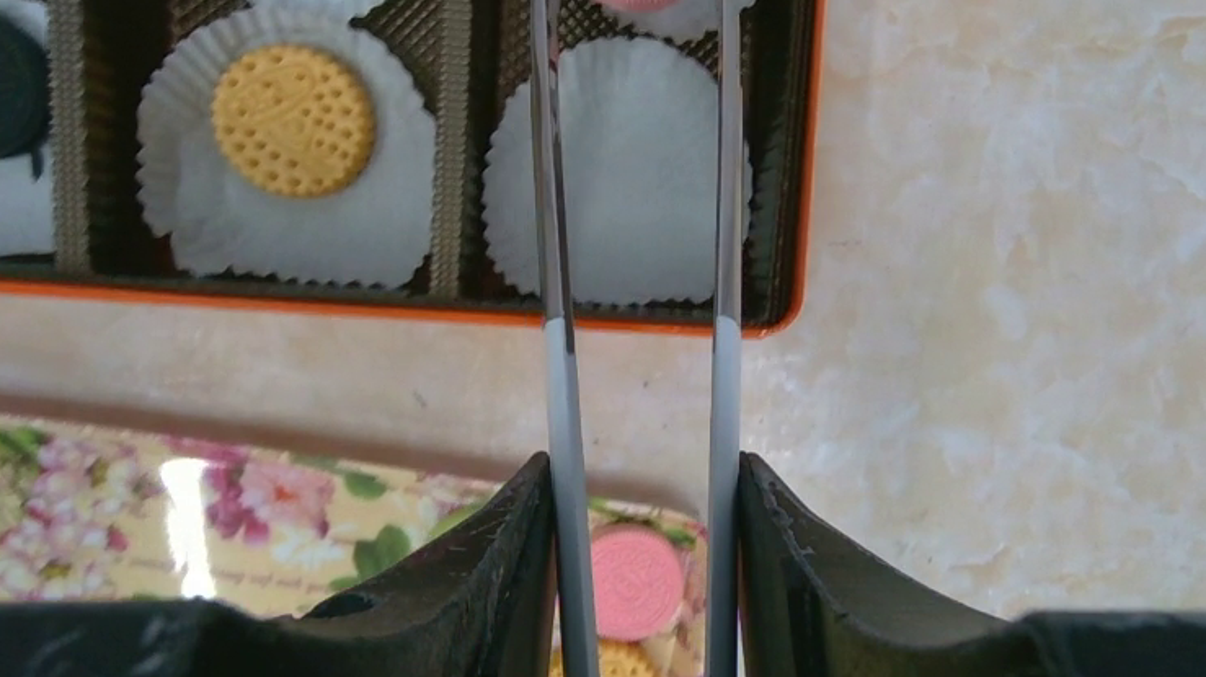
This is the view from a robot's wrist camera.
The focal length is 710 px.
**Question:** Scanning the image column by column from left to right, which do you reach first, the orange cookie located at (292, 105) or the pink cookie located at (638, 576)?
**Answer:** the orange cookie

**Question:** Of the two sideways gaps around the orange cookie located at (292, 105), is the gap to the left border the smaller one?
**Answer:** yes

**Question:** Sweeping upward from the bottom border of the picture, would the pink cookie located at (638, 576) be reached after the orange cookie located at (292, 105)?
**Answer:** no

